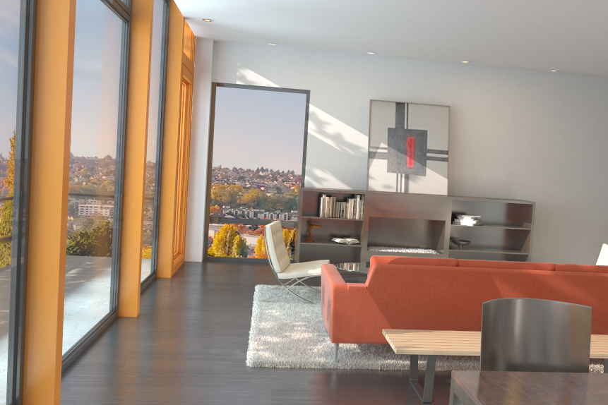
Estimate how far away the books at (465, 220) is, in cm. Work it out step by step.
Edges: (454, 220), (481, 223)
Real span ≈ 39.8 cm
Apparent span = sqrt((481 - 454)^2 + (223 - 220)^2) = 27 px
Focal length ≈ 630 px
Depth = focal length * real span / apparent span = 630 * 39.8 / 27 = 928.7 cm
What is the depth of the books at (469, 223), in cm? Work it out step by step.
Edges: (453, 222), (481, 223)
Real span ≈ 41.9 cm
Apparent span = sqrt((481 - 453)^2 + (223 - 222)^2) = 28 px
Depth = focal length * real span / apparent span = 630 * 41.9 / 28 = 942.8 cm
